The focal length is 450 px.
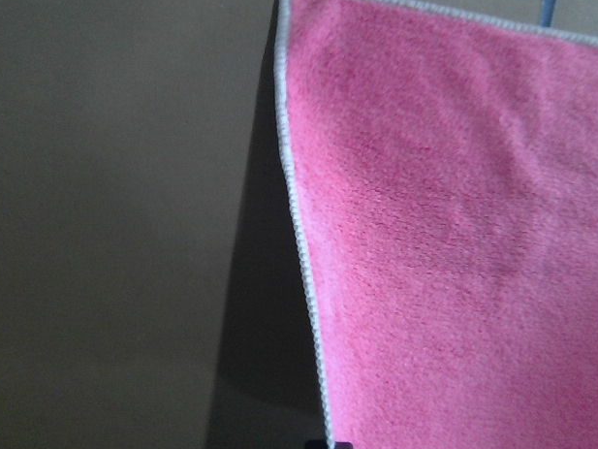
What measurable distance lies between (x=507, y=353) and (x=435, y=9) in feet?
0.636

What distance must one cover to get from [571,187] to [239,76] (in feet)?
0.644

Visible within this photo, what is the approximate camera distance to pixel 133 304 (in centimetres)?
22.0

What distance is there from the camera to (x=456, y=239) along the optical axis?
0.242 m

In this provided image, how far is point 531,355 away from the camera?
0.244 meters

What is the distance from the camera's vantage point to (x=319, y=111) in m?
0.239

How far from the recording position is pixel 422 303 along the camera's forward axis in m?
0.237

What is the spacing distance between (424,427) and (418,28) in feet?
0.699

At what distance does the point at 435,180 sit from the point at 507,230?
0.049 m

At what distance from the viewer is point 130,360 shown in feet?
0.716

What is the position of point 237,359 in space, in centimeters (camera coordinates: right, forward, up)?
(-3.1, 22.6, -6.8)

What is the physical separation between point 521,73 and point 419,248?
12.2 cm

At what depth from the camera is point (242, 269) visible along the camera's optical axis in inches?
9.02

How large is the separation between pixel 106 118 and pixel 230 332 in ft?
0.402

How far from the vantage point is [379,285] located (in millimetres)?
233

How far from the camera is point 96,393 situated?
21.5 cm

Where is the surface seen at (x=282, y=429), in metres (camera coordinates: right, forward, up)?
(-0.008, 0.227, -0.103)

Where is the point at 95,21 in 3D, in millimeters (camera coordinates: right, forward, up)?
(-101, 224, 101)

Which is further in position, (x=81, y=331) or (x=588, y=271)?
(x=588, y=271)

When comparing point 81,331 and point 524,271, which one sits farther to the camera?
point 524,271
